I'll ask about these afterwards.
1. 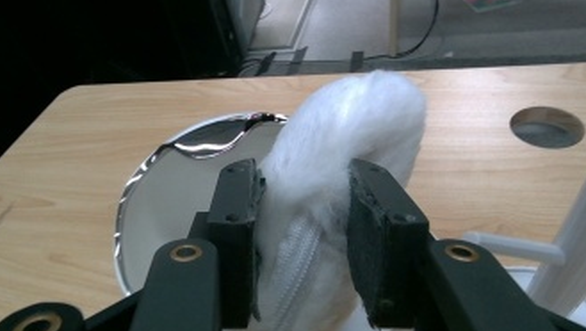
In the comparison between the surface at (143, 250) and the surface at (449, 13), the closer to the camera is the surface at (143, 250).
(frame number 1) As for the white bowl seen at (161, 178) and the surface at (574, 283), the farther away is the white bowl seen at (161, 178).
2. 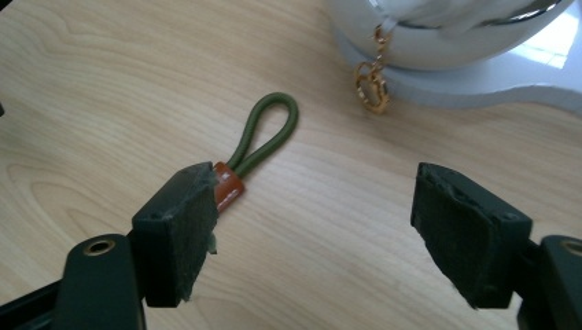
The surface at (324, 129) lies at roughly 198 millimeters from the camera.
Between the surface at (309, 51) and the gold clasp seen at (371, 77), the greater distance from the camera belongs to the surface at (309, 51).
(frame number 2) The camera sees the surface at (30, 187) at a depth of 208 millimeters.
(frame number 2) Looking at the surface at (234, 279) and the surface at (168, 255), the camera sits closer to the surface at (168, 255).
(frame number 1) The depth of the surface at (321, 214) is 97 millimeters.
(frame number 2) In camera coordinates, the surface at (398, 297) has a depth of 156 millimeters.
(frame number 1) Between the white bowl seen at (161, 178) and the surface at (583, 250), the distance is 191 millimeters.
